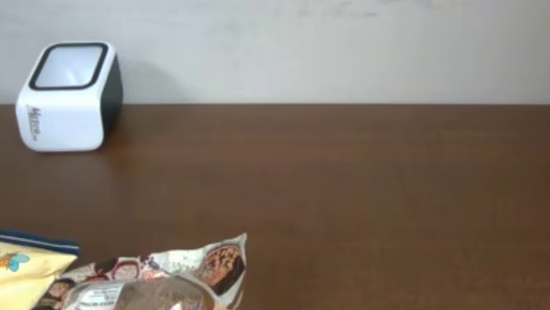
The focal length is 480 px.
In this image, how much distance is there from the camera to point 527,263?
1.157ft

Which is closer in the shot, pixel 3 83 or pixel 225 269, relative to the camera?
pixel 225 269

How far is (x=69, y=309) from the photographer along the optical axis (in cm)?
29.3

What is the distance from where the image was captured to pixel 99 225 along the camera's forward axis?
413mm

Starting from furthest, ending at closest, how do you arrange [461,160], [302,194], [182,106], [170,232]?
[182,106] > [461,160] > [302,194] > [170,232]

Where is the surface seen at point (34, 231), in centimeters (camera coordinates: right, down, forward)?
(-20.3, 6.5, 40.8)

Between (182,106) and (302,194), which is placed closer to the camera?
(302,194)

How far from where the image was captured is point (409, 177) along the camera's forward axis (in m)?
0.469

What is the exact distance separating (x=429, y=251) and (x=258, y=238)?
13.6cm

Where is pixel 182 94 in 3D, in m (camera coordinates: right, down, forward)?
(-0.123, -0.081, 0.643)

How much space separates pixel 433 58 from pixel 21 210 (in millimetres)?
493

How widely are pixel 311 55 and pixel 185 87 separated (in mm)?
172

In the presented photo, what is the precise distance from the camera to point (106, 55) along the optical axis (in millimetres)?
555

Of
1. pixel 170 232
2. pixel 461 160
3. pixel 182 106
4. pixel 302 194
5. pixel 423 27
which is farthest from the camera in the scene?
pixel 182 106

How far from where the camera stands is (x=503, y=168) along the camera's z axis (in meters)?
0.478

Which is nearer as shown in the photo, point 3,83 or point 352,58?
point 352,58

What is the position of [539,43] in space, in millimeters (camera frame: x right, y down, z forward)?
(331, -140, 582)

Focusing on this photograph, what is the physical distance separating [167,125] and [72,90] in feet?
0.383

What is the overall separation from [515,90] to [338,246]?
0.387m

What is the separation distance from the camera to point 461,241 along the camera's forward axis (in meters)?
0.380

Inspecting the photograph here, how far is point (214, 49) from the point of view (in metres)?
0.610

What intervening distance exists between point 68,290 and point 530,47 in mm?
575

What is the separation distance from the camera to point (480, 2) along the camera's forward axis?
562 mm
